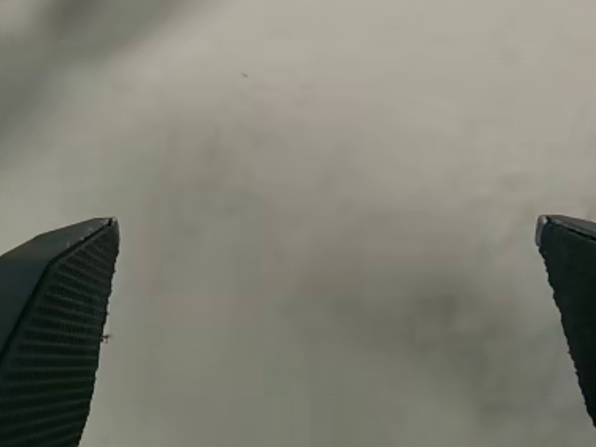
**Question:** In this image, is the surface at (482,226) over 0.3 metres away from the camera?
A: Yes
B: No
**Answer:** B

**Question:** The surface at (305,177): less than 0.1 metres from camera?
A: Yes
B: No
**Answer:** B

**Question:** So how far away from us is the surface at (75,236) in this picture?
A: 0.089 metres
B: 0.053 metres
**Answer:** A

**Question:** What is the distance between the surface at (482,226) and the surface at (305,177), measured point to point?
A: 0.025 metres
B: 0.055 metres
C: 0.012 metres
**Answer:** B

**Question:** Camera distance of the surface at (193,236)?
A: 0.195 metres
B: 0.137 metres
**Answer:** A

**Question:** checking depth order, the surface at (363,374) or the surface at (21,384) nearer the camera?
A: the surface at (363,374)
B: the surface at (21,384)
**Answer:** B

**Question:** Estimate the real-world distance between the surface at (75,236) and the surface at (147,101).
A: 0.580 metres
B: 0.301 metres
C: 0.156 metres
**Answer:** C

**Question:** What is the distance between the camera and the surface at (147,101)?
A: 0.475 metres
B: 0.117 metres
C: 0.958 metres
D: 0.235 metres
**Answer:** D

